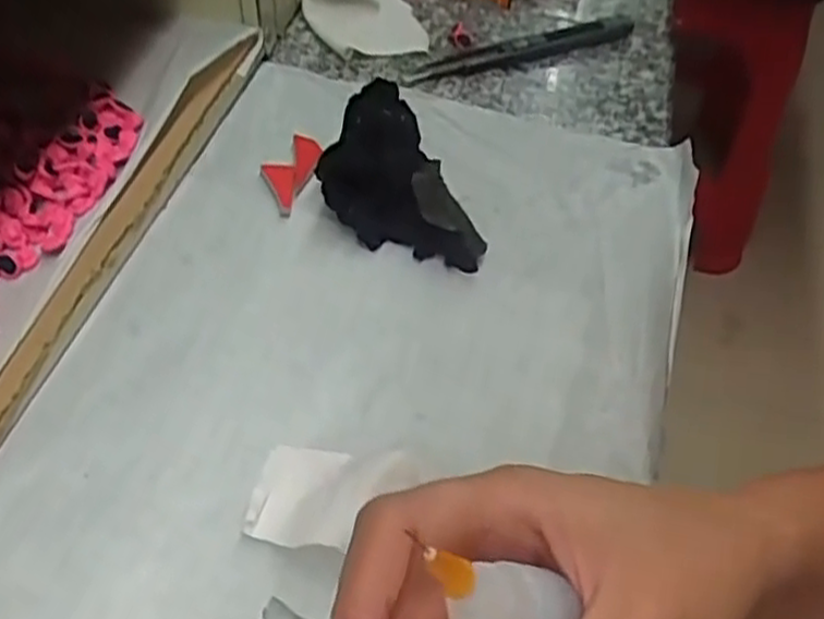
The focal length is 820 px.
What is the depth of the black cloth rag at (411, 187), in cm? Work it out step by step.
Edges: (365, 85), (469, 273)
Actual size ≈ 10.0 cm
Size in pixels = √((469 - 365)² + (273 - 85)²) = 215 px
Depth = focal length × actual size / size in pixels = 820 × 10.0 / 215 = 38.1 cm
